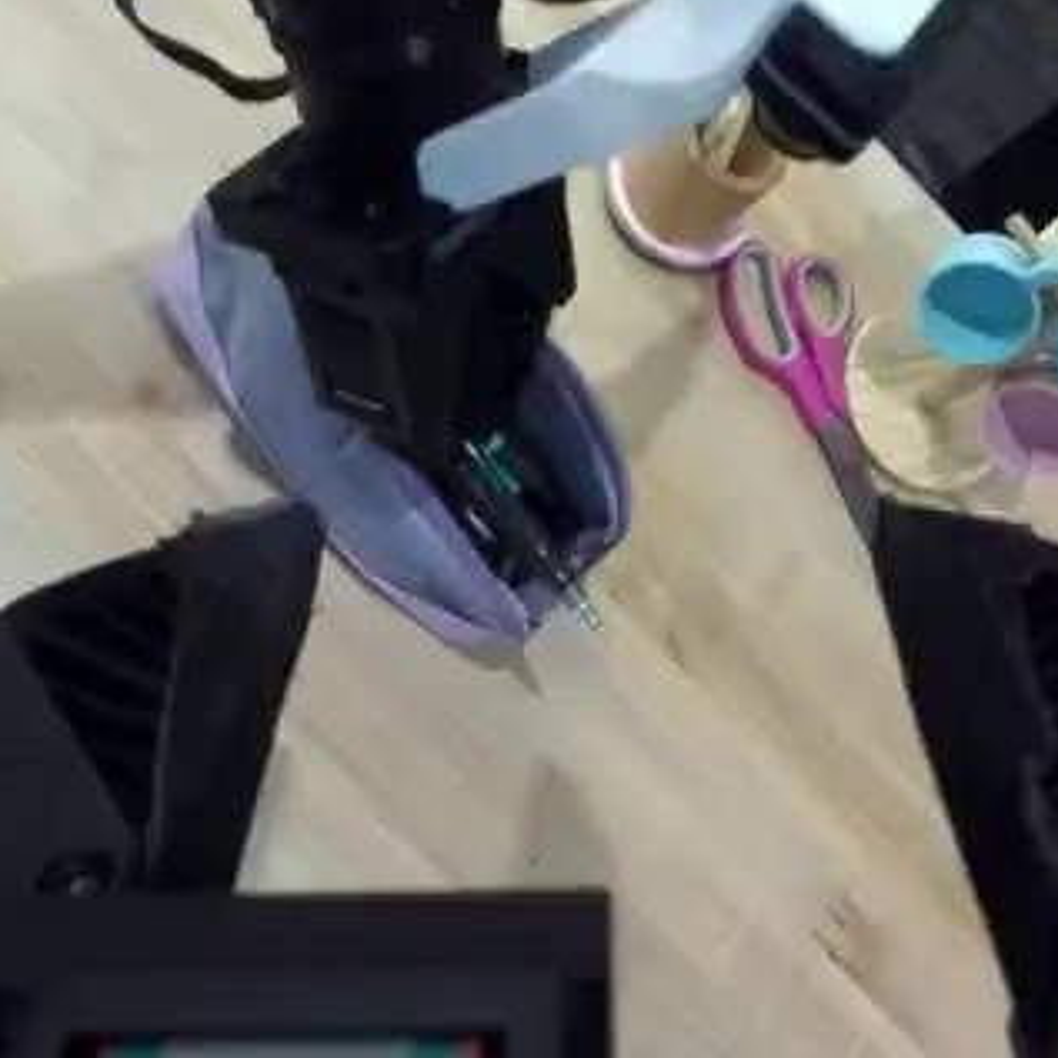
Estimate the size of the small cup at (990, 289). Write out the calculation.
Real size ≈ 6.1 cm
Endpoints: (958, 363), (1012, 241)
Apparent size = √((1012 − 958)² + (363 − 241)²) = 133 px
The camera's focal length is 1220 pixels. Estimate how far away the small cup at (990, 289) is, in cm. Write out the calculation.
Distance = focal length × real size ÷ apparent size = 1220 × 6.1 ÷ 133 = 56.0 cm
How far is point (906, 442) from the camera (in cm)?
63.1
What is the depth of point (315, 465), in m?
0.462
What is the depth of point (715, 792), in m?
0.544
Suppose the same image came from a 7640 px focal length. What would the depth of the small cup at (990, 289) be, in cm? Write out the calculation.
Distance = focal length × real size ÷ apparent size = 7640 × 6.1 ÷ 133 = 350.4 cm
